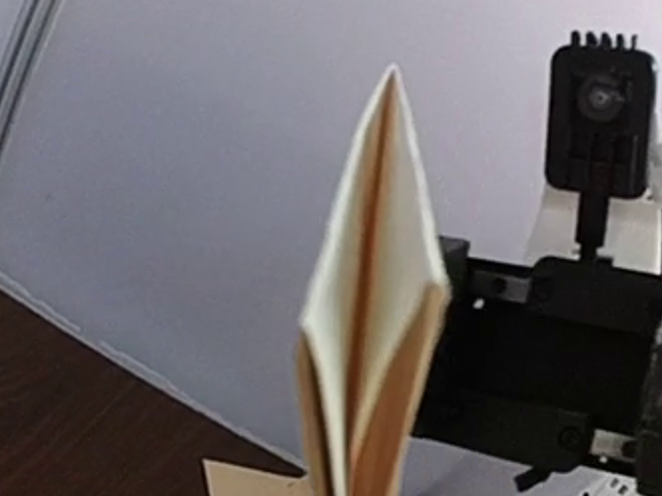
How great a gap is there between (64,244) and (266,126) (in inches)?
11.75

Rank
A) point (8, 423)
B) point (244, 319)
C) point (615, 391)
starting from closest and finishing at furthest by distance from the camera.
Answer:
point (615, 391) < point (8, 423) < point (244, 319)

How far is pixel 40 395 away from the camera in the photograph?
0.61 metres

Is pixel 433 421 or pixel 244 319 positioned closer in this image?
pixel 433 421

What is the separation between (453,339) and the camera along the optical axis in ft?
0.73

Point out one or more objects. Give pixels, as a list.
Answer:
- letter (373, 357)

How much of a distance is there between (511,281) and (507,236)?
0.49 m

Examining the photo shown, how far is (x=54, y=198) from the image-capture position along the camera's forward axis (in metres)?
0.79

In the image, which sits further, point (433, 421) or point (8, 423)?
point (8, 423)

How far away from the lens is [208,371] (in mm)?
786

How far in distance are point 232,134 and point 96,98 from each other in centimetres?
17.8

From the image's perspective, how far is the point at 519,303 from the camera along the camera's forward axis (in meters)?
0.22

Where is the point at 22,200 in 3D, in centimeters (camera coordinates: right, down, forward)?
(-39.2, -6.3, 79.6)

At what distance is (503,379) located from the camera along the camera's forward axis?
0.715ft

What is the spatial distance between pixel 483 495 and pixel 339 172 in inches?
16.48

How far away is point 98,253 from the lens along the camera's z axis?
78.7 cm

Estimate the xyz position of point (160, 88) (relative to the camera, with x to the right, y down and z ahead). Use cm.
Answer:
(-19.4, -18.2, 73.6)

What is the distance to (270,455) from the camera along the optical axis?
0.72 meters
